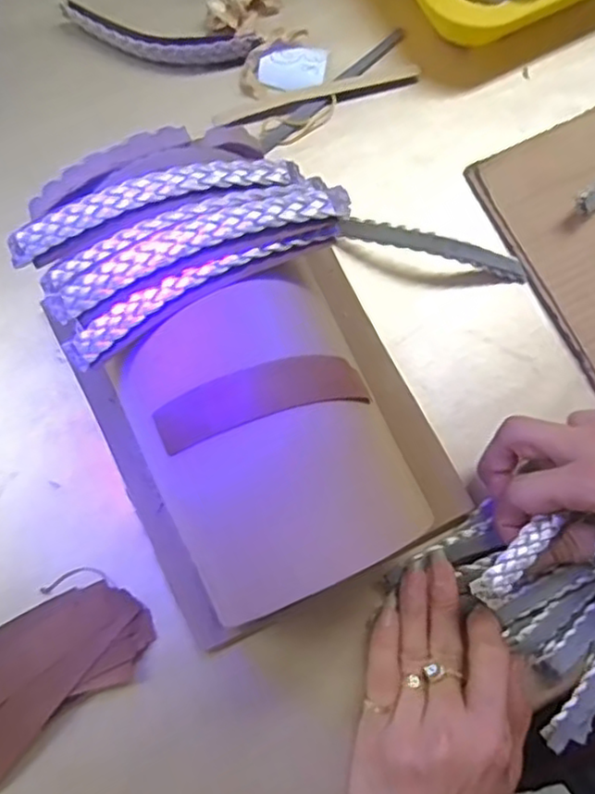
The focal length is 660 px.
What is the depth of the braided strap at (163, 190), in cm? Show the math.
Edge pixels: (10, 251), (287, 162)
True size ~ 12.2 cm
Size in the image = sqrt((287 - 10)**2 + (251 - 162)**2) = 291 px
Depth = focal length * true size / size in the image = 660 * 12.2 / 291 = 27.7 cm
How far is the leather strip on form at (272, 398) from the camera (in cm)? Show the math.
Edge pixels: (155, 426), (358, 372)
True size ~ 8.6 cm
Size in the image = sqrt((358 - 155)**2 + (426 - 372)**2) = 210 px
Depth = focal length * true size / size in the image = 660 * 8.6 / 210 = 27.0 cm
